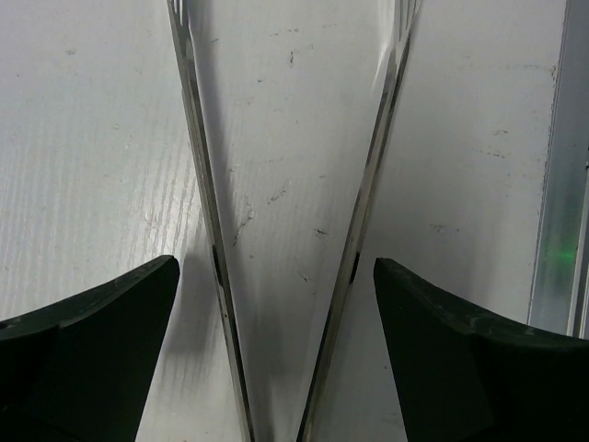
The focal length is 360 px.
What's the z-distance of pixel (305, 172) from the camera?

about 167 millimetres

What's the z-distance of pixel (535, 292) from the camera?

about 171 millimetres

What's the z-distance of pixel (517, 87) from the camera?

about 171 millimetres

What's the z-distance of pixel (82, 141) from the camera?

about 163 millimetres

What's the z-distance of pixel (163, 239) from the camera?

about 164 millimetres

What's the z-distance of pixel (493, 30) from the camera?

about 171 millimetres

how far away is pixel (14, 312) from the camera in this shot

about 161 millimetres

